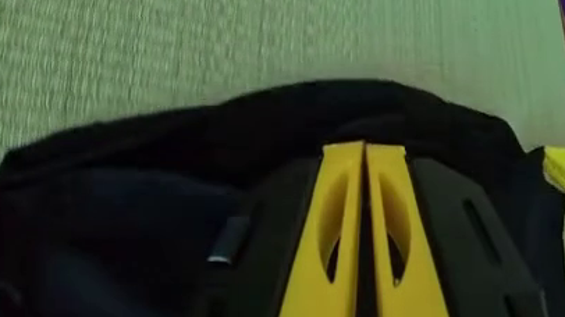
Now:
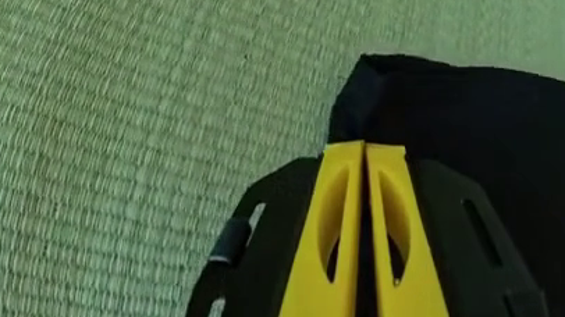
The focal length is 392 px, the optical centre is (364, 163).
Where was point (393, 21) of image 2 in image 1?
[56, 72]
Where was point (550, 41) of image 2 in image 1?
[354, 13]
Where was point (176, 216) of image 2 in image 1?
out of view
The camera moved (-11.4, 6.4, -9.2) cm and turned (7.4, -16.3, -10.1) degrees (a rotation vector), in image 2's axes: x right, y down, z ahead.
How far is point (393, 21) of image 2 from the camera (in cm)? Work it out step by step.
Match in image 1: (56, 72)
Lens distortion: too large to triangulate
Depth ≈ 28.4 cm
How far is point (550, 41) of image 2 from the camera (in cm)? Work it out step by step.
Match in image 1: (354, 13)
Lens distortion: too large to triangulate
Depth ≈ 41.2 cm
